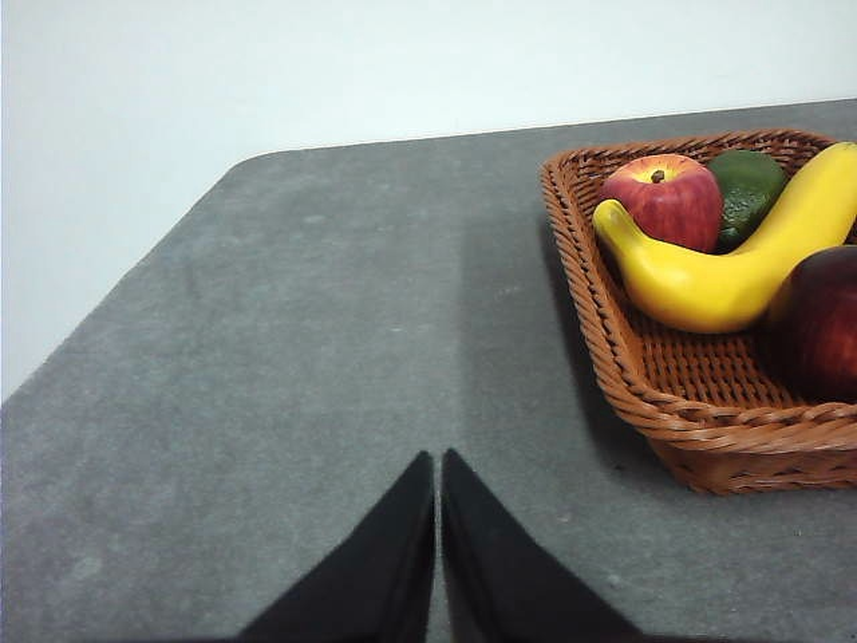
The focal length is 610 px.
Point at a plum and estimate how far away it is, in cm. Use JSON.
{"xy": [820, 323], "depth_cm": 25.5}
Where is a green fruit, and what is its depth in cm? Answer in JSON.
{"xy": [743, 189], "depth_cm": 36.1}
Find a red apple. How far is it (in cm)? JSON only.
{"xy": [662, 200], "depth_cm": 32.4}
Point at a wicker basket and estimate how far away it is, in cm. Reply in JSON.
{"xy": [630, 361], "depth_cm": 22.8}
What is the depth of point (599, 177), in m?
0.430
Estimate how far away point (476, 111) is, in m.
0.690
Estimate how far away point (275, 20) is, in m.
0.643
